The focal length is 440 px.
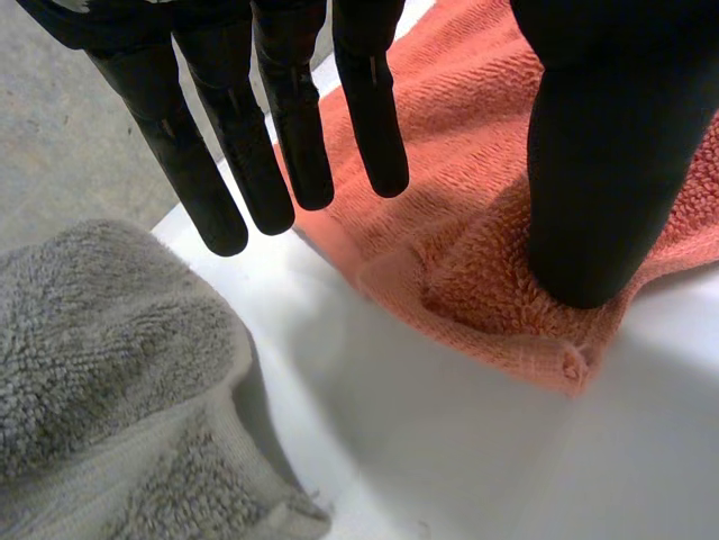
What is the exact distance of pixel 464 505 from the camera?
104mm

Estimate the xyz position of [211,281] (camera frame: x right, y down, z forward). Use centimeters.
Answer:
(-9.1, 0.5, 26.9)

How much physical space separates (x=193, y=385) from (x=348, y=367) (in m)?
0.06

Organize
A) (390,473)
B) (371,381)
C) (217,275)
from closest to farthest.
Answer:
1. (390,473)
2. (371,381)
3. (217,275)

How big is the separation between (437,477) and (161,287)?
14.4cm

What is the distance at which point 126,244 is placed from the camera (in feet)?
0.67

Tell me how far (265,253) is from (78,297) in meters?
0.10

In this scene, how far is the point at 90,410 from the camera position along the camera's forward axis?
0.464ft

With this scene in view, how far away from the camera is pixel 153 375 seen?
0.16m

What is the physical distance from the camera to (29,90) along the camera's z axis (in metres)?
0.48

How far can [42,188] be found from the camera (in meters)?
0.51

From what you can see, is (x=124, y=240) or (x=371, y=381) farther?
(x=124, y=240)

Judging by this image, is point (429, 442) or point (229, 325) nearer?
point (429, 442)

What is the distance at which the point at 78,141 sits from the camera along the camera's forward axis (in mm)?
517

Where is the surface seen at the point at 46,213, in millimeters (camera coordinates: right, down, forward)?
(-374, -72, 521)

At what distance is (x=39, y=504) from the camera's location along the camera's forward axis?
4.68 inches

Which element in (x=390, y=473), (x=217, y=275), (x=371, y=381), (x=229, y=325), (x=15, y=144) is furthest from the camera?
(x=15, y=144)

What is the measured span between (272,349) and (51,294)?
87 mm

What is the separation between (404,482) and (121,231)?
0.17 m

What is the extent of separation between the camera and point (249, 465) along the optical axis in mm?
109

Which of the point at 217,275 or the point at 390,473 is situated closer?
the point at 390,473

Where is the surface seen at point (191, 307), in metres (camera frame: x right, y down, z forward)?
(-0.070, 0.014, 0.182)

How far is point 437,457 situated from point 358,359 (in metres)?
0.05
